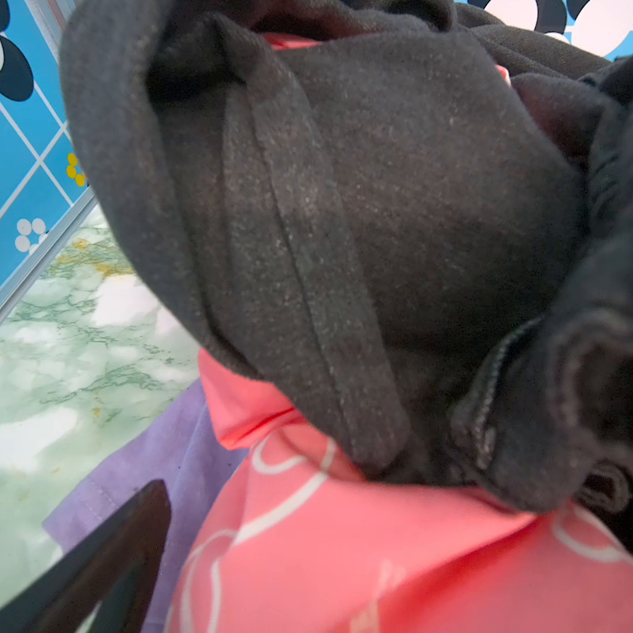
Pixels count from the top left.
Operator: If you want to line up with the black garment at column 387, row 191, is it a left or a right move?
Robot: I'm going with right.
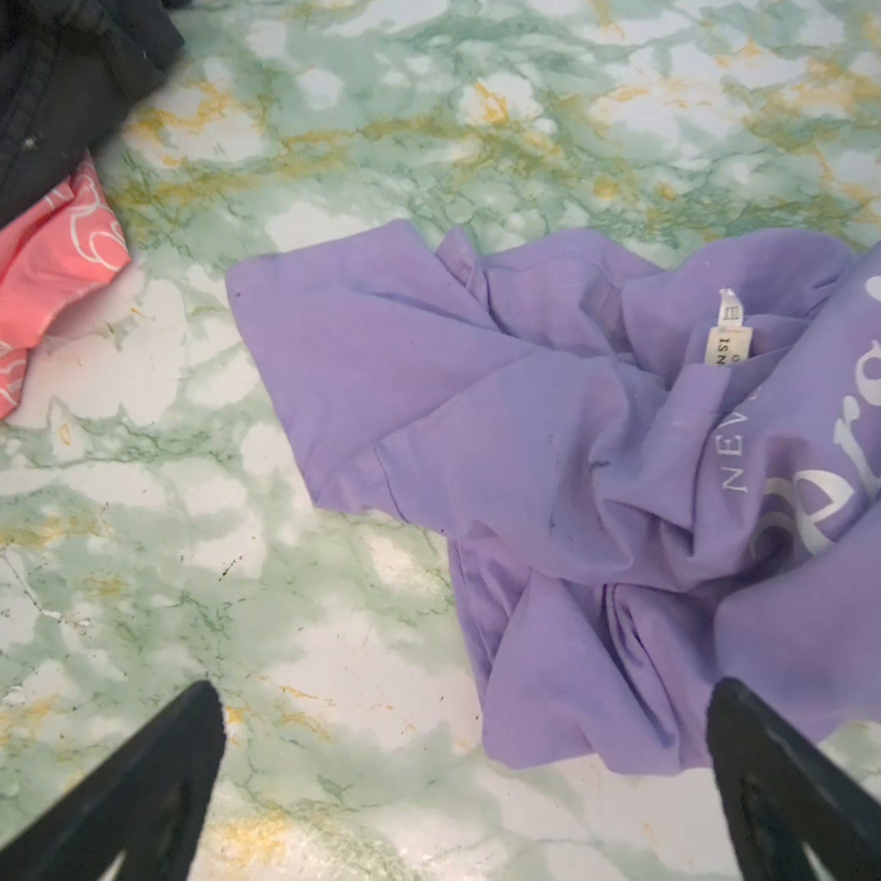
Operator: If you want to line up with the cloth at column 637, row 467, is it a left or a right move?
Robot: I'm going with right.
